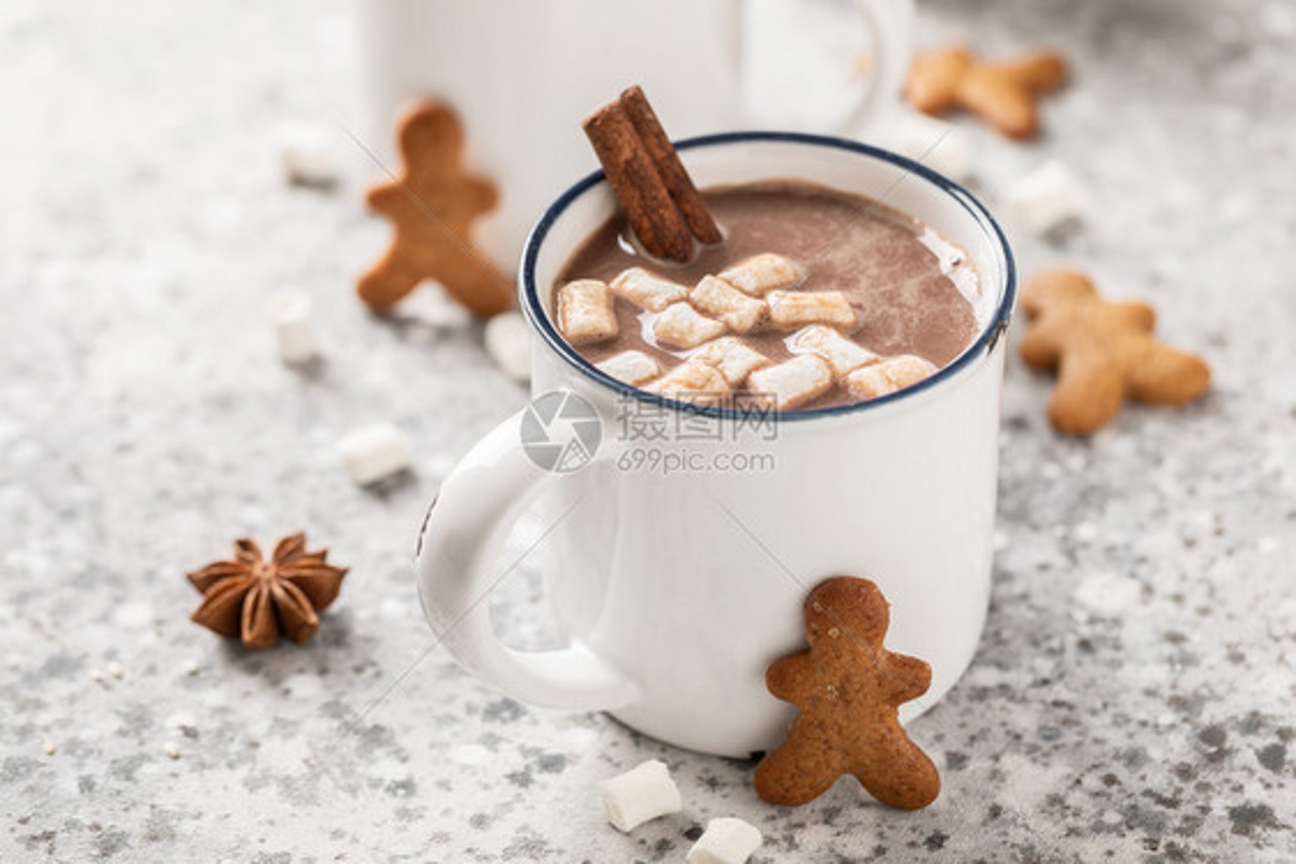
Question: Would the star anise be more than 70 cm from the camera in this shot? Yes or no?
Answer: no

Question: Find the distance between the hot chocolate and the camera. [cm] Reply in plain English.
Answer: Measured from the camera, the hot chocolate is 46.6 cm away.

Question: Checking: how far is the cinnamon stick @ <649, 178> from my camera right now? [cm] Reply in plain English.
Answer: Measured from the camera, the cinnamon stick @ <649, 178> is 47.7 cm away.

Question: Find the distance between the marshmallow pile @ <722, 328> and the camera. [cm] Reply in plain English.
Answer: From where the picture was taken, the marshmallow pile @ <722, 328> is about 46.2 cm away.

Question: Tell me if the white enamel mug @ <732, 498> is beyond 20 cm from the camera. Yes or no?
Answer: yes

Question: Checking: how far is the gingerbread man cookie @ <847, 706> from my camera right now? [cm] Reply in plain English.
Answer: Along the camera's viewing axis, the gingerbread man cookie @ <847, 706> is 45.5 cm out.

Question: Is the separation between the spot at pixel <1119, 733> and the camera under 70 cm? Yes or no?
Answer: yes

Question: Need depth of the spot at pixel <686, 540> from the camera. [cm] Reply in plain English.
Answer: Relative to the camera, the spot at pixel <686, 540> sits at a depth of 44.2 cm.

